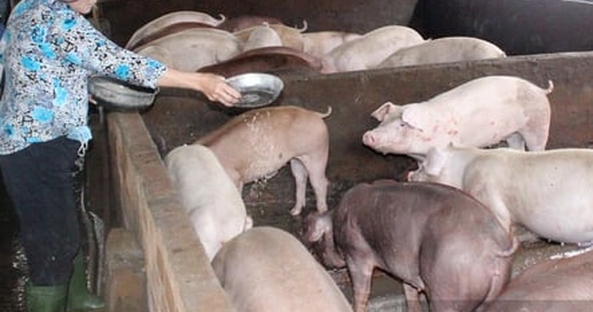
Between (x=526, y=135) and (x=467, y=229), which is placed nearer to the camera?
(x=467, y=229)

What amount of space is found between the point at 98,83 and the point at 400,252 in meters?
1.49

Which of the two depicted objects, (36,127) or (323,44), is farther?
(323,44)

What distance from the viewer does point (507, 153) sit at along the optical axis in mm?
3494

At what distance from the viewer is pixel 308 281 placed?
2150 mm

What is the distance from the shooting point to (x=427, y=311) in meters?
3.50

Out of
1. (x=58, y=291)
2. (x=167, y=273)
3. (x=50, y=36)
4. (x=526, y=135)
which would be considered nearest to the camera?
(x=167, y=273)

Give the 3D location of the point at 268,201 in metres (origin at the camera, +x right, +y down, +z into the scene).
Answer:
(-0.17, 0.28, 4.44)

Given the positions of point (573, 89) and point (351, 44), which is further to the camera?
point (351, 44)

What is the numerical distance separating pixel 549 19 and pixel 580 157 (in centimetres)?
303

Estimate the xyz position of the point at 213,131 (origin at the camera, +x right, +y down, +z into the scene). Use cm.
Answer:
(-47, -14, 404)

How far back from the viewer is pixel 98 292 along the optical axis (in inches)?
153

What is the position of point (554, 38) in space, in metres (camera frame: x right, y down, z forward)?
(2.13, -0.97, 5.84)

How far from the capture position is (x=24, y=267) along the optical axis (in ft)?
14.2

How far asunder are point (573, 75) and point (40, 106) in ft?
10.0

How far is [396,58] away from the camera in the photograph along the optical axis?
5521mm

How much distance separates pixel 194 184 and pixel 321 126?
3.36ft

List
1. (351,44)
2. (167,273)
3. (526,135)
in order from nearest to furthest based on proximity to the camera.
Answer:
(167,273) < (526,135) < (351,44)

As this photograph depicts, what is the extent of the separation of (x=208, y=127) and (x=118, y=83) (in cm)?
113

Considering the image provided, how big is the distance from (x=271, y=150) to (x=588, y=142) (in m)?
1.98

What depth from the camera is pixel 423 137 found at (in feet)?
13.2

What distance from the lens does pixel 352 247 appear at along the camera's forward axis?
322 centimetres

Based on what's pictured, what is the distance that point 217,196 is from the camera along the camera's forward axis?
3.16 m
